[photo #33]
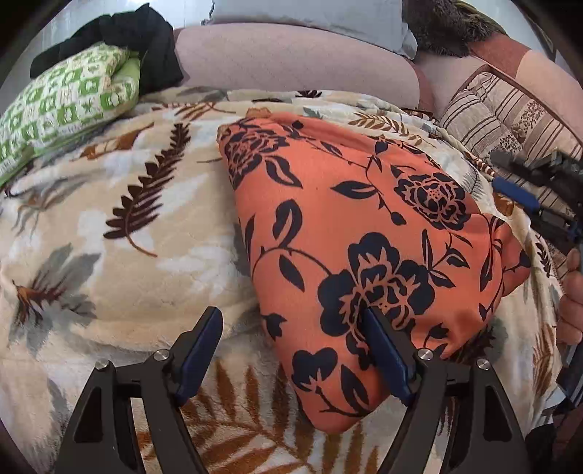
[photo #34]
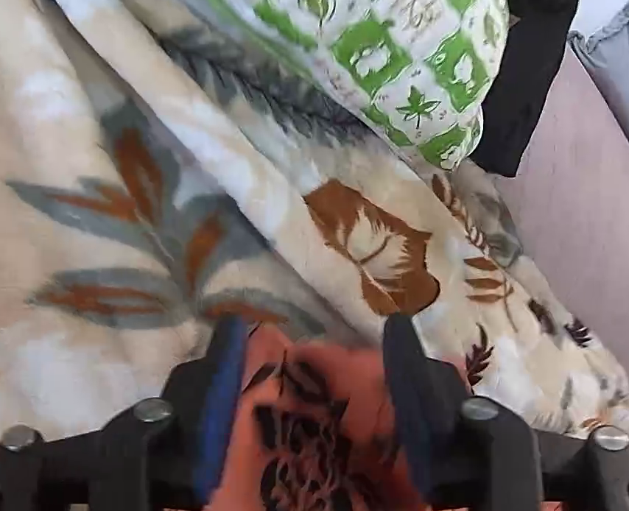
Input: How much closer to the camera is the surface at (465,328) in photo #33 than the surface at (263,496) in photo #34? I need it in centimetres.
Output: 3.4 centimetres
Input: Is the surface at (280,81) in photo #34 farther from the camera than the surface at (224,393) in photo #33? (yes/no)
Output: yes
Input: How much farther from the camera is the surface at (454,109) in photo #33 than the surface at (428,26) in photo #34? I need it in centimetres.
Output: 17.8 centimetres
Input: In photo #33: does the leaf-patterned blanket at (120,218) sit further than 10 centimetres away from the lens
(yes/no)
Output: yes
